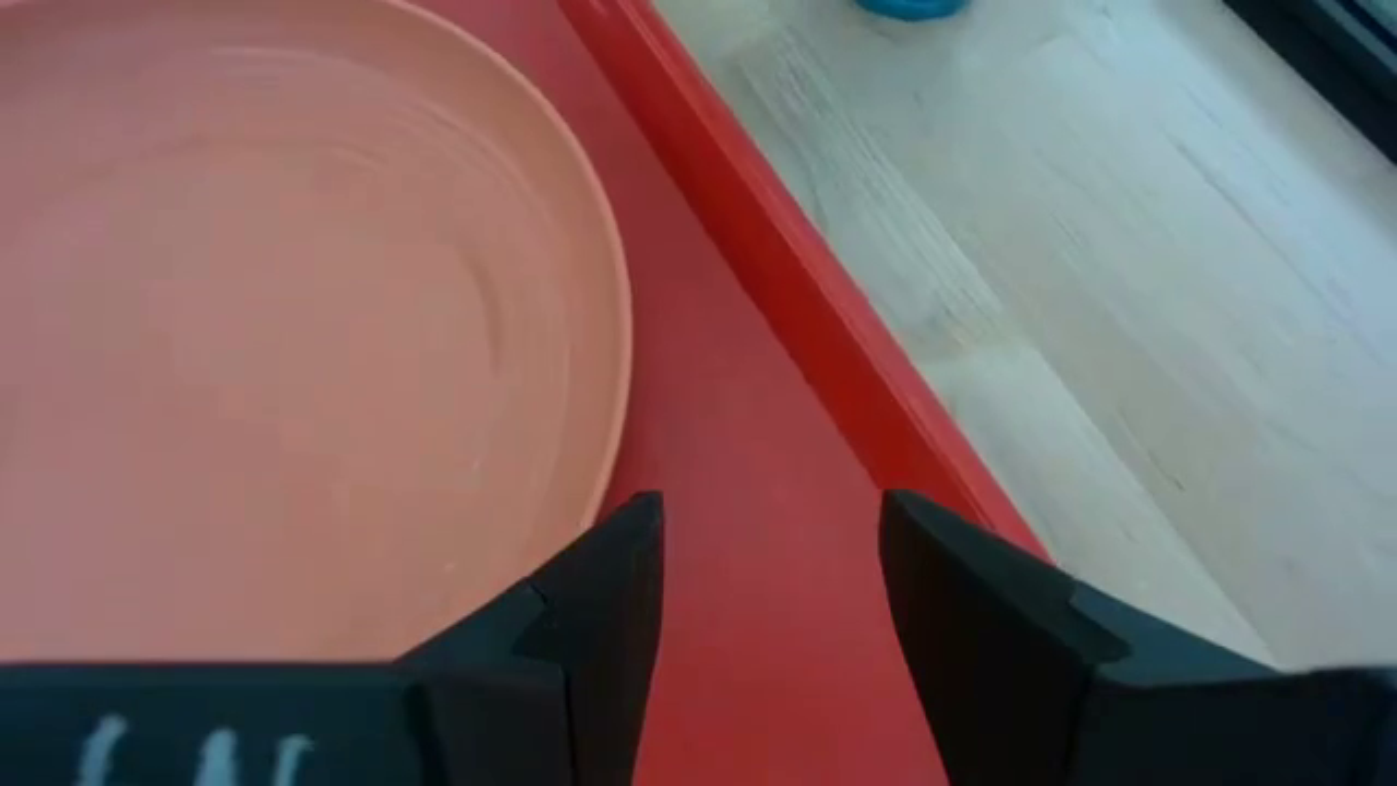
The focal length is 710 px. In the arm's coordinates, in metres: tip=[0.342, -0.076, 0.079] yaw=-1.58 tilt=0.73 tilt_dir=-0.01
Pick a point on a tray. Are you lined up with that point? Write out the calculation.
Tray: pixel (789, 422)
Going straight down, the gripper lands at: (738, 582)
Error right in the picture ≈ 0.015 m
Error up in the picture ≈ 0.045 m
Picture right, in the arm's axes = (cos(yaw), sin(yaw)) = (cos(-1.58), sin(-1.58)) = (-0.009, -1.000)
Picture up, in the arm's axes = (-sin(yaw), cos(yaw)) = (1.000, -0.009)
Move = error right × picture right + error up × picture up = 0.015 × (-0.009, -1.000) + 0.045 × (1.000, -0.009) = (0.045, -0.015) m
New position = tip + move = (0.342, -0.076) + (0.045, -0.015) = (0.387, -0.091) m
Length of the move = √(0.045² + (-0.015)²) = 0.047 m
Lined up (within 0.02 m)? 0.047 ≥ 0.02, so no
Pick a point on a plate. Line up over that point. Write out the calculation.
Plate: pixel (317, 291)
Going straight down, the gripper lands at: (738, 582)
Error right in the picture ≈ -0.123 m
Error up in the picture ≈ 0.082 m
Picture right, in the arm's axes = (cos(yaw), sin(yaw)) = (cos(-1.58), sin(-1.58)) = (-0.009, -1.000)
Picture up, in the arm's axes = (-sin(yaw), cos(yaw)) = (1.000, -0.009)
Move = error right × picture right + error up × picture up = -0.123 × (-0.009, -1.000) + 0.082 × (1.000, -0.009) = (0.083, 0.122) m
New position = tip + move = (0.342, -0.076) + (0.083, 0.122) = (0.425, 0.046) m
Length of the move = √(0.083² + 0.122²) = 0.148 m
Already lined up (within 0.02 m)? 0.148 ≥ 0.02, so no
